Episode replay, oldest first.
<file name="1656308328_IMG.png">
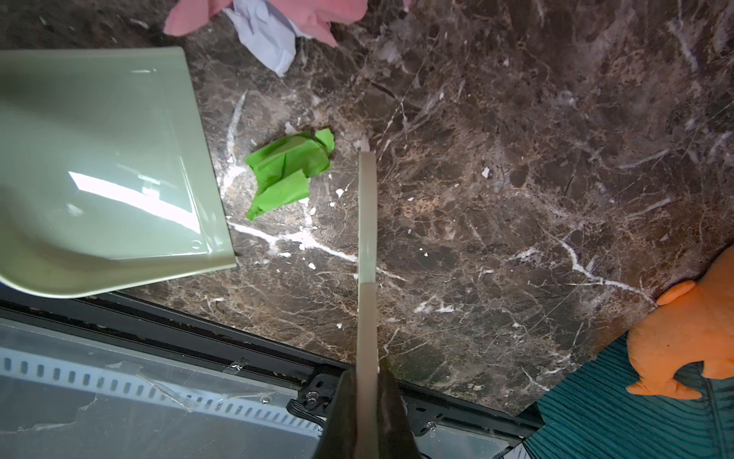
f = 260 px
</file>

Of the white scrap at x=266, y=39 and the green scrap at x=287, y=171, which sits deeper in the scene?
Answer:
the green scrap
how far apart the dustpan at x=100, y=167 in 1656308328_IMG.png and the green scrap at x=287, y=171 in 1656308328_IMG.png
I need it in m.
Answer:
approximately 0.117 m
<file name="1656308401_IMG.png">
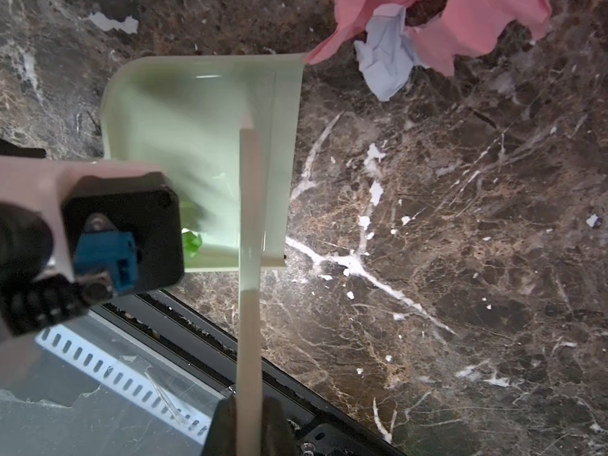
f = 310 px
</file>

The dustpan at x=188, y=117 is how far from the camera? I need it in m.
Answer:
approximately 0.192 m
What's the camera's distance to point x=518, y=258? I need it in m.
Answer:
approximately 0.249 m
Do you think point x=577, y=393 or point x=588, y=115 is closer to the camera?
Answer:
point x=588, y=115
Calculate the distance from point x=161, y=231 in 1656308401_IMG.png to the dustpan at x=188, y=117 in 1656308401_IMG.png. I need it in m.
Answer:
approximately 0.123 m
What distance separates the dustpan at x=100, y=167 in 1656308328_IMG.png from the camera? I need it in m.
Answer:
approximately 0.164 m
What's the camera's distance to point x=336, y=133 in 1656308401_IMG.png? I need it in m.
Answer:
approximately 0.210 m
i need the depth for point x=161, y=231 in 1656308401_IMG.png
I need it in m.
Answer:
approximately 0.092 m
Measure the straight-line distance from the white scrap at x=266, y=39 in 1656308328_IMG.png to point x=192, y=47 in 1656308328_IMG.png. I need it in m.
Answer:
approximately 0.043 m
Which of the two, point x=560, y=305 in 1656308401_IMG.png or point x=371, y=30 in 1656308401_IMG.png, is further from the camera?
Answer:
point x=560, y=305 in 1656308401_IMG.png
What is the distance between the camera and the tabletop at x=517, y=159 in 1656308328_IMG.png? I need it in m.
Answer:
approximately 0.200 m
